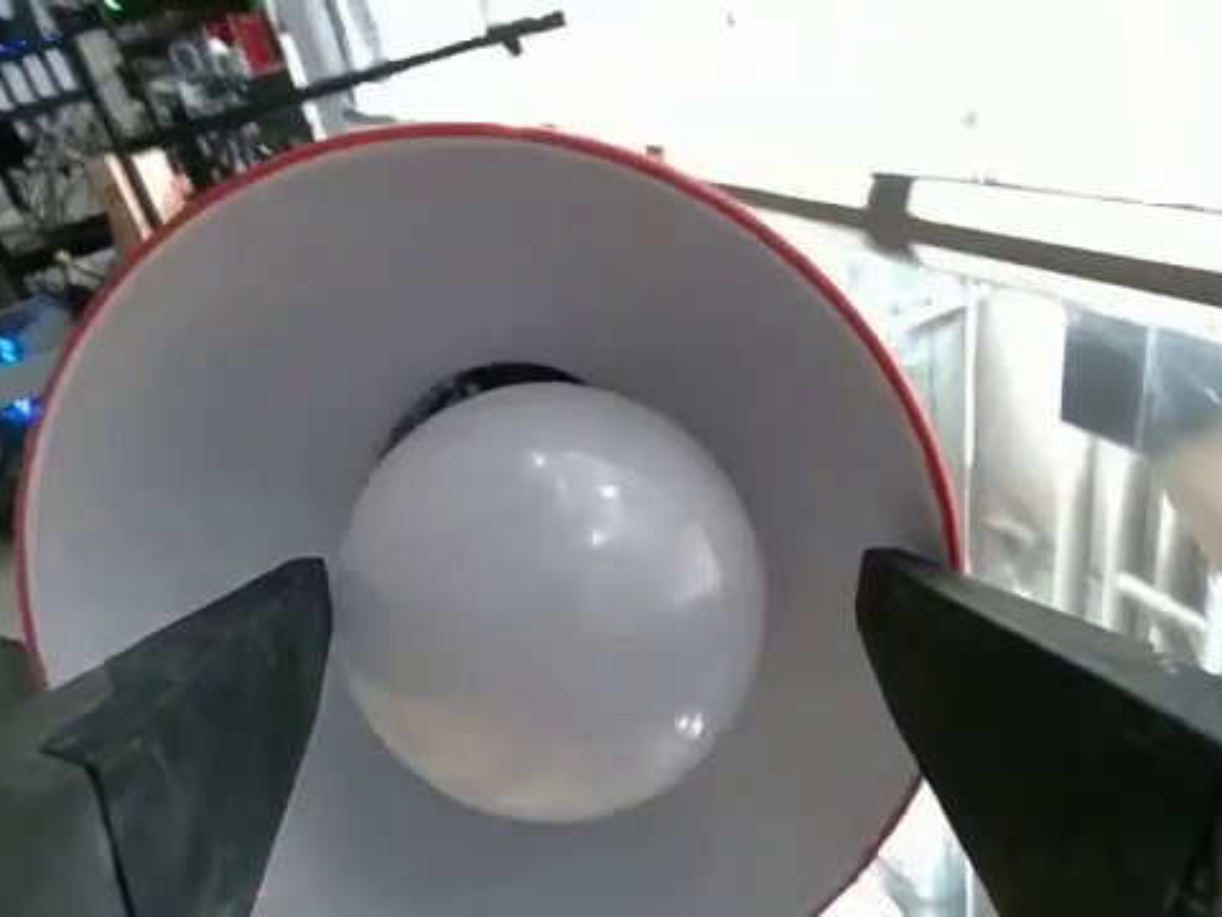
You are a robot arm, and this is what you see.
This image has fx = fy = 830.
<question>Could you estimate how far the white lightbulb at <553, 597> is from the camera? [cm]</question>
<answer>about 10.1 cm</answer>
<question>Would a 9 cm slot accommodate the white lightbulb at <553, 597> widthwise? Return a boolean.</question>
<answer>true</answer>
